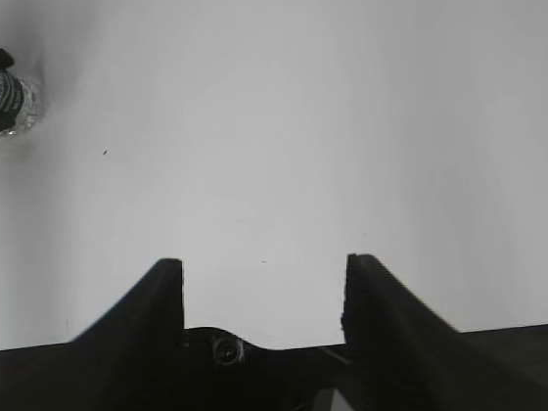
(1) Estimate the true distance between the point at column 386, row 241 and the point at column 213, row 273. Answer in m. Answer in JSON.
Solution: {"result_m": 0.146}
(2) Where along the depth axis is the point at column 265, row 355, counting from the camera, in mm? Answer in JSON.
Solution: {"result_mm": 397}
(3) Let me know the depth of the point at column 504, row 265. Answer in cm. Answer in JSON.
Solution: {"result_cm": 36.4}
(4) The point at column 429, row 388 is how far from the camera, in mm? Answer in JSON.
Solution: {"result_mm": 69}
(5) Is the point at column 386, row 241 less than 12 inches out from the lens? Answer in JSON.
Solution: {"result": false}
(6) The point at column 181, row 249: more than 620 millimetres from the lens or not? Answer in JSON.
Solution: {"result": false}
